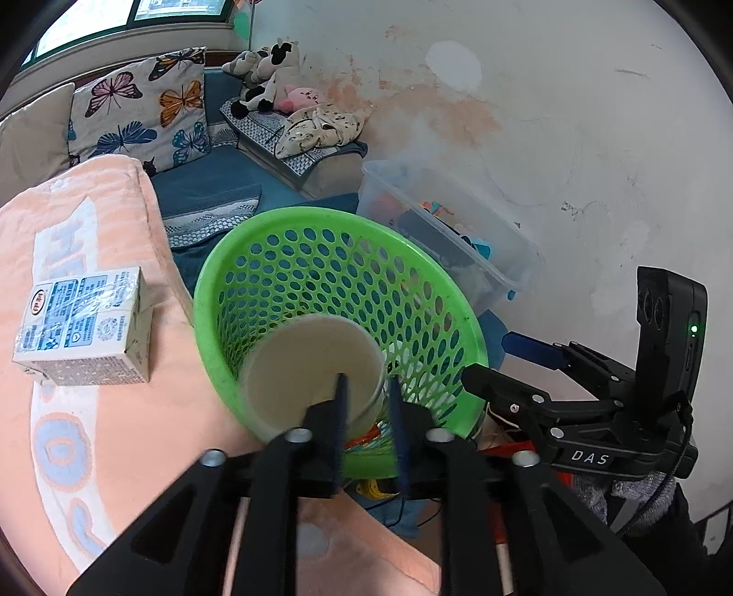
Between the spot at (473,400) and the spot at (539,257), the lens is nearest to the spot at (473,400).
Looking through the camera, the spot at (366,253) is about 13.3 in away.
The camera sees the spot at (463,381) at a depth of 6.2 in.
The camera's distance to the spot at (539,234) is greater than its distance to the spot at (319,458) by 23.2 in.
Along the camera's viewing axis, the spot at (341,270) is 13.9 in out.
